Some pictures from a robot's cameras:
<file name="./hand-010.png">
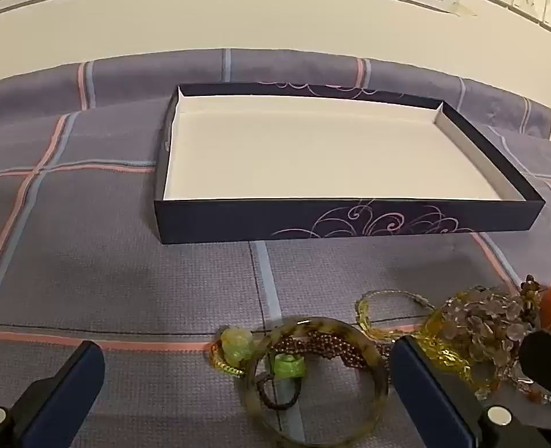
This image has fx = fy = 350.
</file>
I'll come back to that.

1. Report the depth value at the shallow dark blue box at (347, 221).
Roughly 20.9 cm from the viewpoint.
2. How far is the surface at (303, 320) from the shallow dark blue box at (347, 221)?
Roughly 7.1 cm.
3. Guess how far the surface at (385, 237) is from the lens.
Around 22.3 cm.
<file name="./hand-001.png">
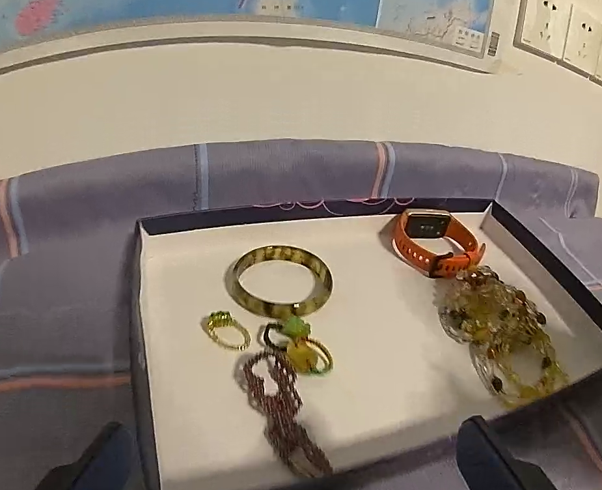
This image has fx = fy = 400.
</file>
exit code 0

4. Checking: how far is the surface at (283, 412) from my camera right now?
17.3 cm.
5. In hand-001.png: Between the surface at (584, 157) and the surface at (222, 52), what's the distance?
My estimate is 53.6 cm.
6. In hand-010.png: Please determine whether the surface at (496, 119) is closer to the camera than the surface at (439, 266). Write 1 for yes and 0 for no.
0
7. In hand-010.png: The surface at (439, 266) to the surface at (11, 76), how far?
Just about 51.3 cm.
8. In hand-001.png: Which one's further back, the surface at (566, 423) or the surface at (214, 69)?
The surface at (214, 69) is the more distant one.
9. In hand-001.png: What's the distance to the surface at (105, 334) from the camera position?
Estimated at 20.2 cm.
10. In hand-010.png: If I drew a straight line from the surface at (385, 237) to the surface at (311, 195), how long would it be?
Somewhere around 5.9 cm.
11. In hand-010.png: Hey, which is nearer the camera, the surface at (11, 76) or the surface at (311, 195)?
Should be the surface at (311, 195).
